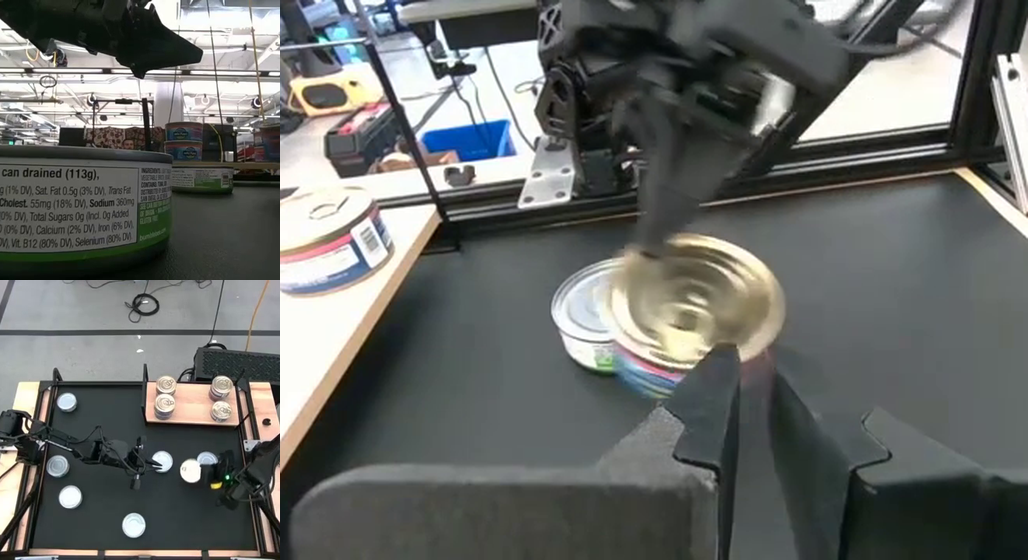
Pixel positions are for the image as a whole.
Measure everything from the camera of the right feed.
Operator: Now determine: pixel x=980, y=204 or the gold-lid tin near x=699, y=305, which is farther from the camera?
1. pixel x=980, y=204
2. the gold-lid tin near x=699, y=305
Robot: 1.
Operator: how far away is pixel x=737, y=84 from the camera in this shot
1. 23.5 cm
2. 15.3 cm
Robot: 1.
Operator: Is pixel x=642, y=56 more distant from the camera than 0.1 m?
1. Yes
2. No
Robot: 1.
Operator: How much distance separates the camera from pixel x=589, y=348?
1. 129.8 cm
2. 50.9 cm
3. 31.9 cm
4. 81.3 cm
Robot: 3.
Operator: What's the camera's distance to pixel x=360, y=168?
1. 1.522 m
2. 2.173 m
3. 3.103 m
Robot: 2.
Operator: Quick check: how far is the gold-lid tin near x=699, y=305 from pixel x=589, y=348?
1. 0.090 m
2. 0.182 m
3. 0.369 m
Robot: 1.
